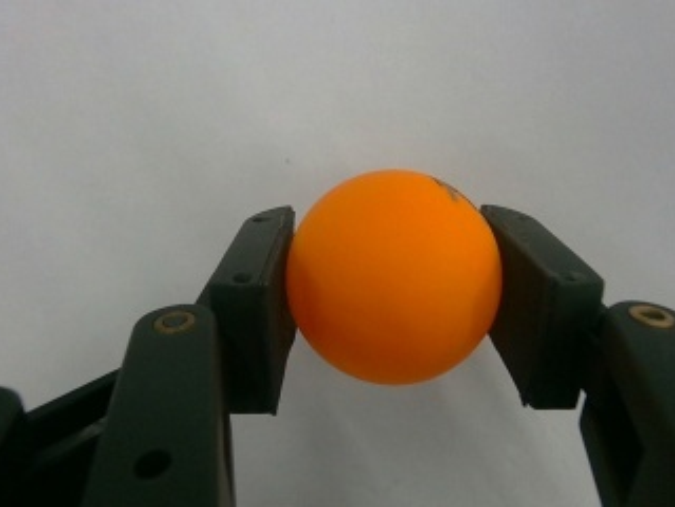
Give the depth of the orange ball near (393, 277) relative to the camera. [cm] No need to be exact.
roughly 8 centimetres
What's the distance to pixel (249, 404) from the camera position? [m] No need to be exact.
roughly 0.08 metres
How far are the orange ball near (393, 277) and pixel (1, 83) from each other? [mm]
roughly 142 millimetres
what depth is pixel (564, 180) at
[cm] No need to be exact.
roughly 13 centimetres
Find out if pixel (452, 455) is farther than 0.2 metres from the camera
no
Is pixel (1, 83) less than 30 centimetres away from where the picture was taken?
yes
